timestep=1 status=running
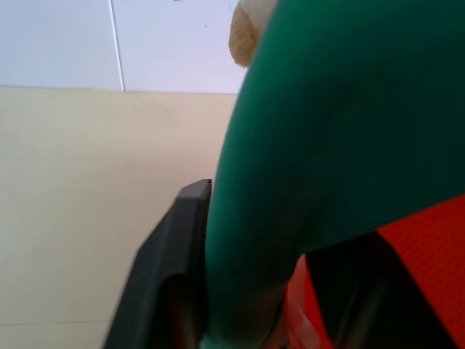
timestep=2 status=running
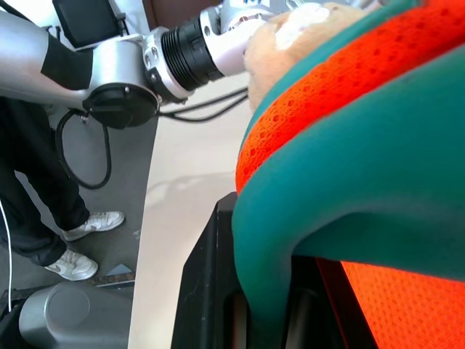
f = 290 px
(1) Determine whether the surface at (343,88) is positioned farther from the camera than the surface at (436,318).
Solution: No
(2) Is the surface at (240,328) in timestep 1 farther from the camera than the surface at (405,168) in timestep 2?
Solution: Yes
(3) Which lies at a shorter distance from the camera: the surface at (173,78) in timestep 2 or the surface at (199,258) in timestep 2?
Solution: The surface at (199,258) in timestep 2
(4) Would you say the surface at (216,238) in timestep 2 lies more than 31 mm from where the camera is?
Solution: Yes
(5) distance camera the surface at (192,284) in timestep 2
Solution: Approx. 60 mm
